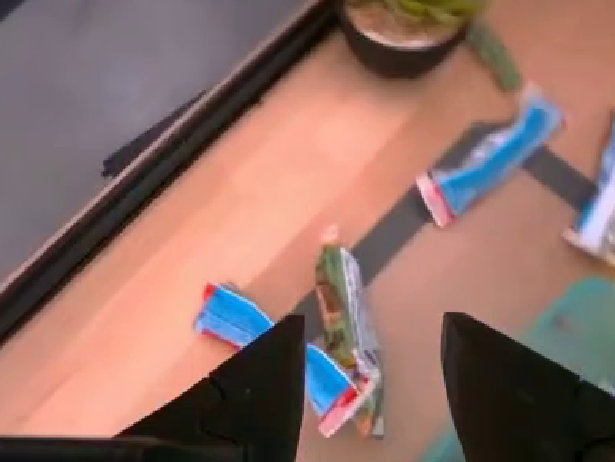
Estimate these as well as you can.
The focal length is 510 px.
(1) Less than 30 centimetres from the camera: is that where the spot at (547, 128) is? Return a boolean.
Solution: false
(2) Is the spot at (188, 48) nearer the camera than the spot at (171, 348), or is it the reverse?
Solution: the spot at (171, 348)
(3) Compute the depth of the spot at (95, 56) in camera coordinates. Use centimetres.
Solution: ~156.5 centimetres
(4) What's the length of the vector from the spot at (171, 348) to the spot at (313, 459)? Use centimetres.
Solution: ~12.3 centimetres
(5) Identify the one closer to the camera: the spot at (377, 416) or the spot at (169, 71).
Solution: the spot at (377, 416)
